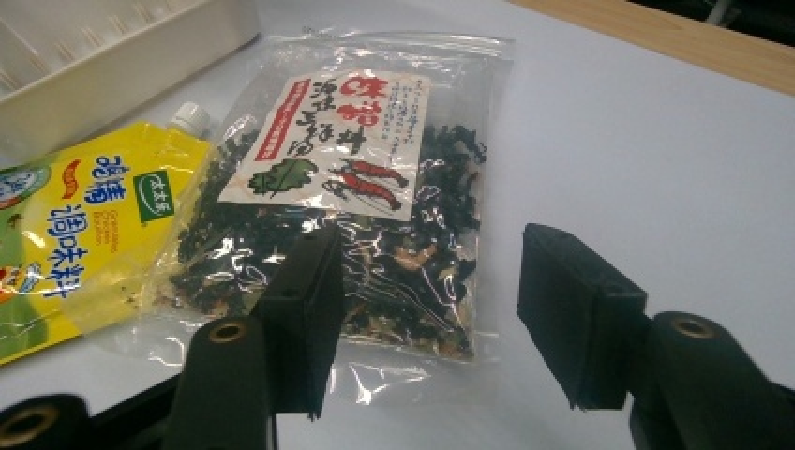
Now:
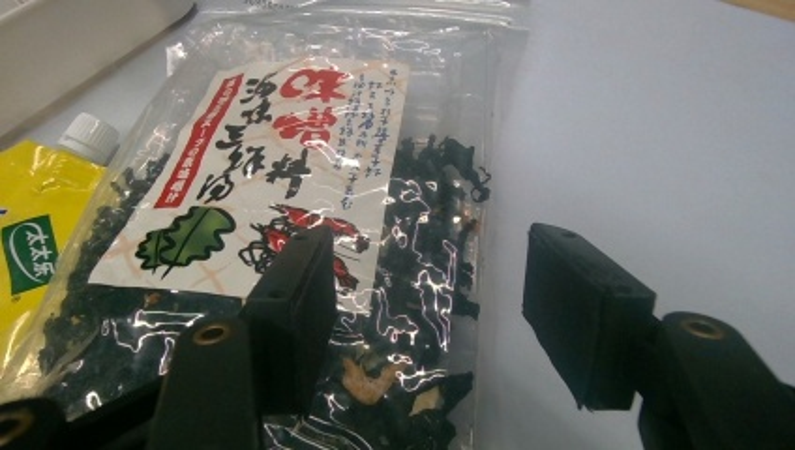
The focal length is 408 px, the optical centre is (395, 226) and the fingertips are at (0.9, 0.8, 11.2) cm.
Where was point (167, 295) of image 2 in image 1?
[275, 208]
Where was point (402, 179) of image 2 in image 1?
[427, 149]
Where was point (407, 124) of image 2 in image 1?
[430, 115]
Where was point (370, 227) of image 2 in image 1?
[408, 173]
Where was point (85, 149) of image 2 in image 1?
[189, 127]
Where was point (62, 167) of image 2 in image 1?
[172, 139]
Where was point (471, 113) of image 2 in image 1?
[473, 110]
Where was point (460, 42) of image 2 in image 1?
[465, 64]
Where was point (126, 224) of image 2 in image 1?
[236, 169]
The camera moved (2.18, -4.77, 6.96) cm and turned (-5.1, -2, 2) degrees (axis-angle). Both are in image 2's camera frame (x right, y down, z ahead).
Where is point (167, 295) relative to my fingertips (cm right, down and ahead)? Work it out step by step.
Same point in image 1: (275, 208)
Lens distortion: small
With the camera's turn undone = (275, 208) rotated by (5.1, 2, -2) degrees = (288, 176)
Disparity in x = 288 − 167 = 121 px
Pixels from centre = 288 − 395 = -107 px
Depth = (focal length × move right − pixels from centre × move ahead) / disparity = (408 × 2.18 − (-107) × 6.96) / 121 = (889.44 − (-744.72)) / 121 = 1634.16 / 121 = 13.5 cm
Right of the camera = (x − centre x) × depth / focal length = (167 − 395) × 13.5 / 408 = -7.5 cm
Down from the camera = (y − centre y) × depth / focal length = (295 − 226) × 13.5 / 408 = 2.3 cm
Offset = (right, down, depth) − fingertips = (-7.5, 2.3, 13.5) − (0.9, 0.8, 11.2) = (-8.4, 1.5, 2.3) cm
Between the fingers? no
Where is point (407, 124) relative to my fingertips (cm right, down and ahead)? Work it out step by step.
Same point in image 1: (430, 115)
Lens distortion: small
With the camera's turn undone = (430, 115) rotated by (5.1, 2, -2) degrees = (441, 73)
Disparity in y = 73 − 124 = -51 px
Pixels from centre = 73 − 226 = -153 px
Depth = (focal length × move down − pixels from centre × move ahead) / disparity = (408 × (-4.77) − (-153) × 6.96) / (-51) = (-1946.16 − (-1064.88)) / (-51) = -881.28 / (-51) = 17.3 cm
Right of the camera = (x − centre x) × depth / focal length = (407 − 395) × 17.3 / 408 = 0.5 cm
Down from the camera = (y − centre y) × depth / focal length = (124 − 226) × 17.3 / 408 = -4.3 cm
Offset = (right, down, depth) − fingertips = (0.5, -4.3, 17.3) − (0.9, 0.8, 11.2) = (-0.4, -5.1, 6.1) cm
Between the fingers? no
